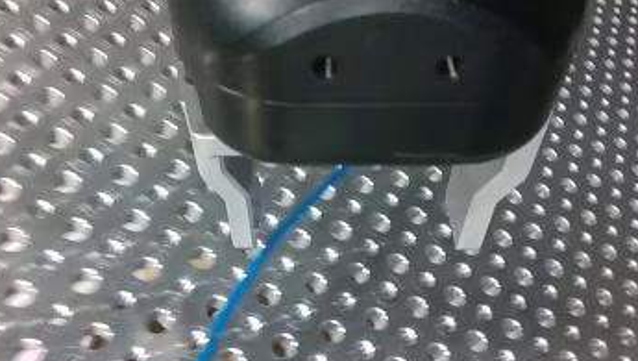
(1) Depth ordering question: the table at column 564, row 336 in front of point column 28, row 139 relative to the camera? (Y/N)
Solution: N.
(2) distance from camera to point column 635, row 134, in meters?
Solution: 0.346 m.
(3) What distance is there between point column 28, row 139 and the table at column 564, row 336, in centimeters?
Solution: 23.5 cm.
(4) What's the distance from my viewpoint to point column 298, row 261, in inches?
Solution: 8.7 in.
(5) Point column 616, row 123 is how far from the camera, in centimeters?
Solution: 34.6 cm.
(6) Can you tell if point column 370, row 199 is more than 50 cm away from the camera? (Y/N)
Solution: N.
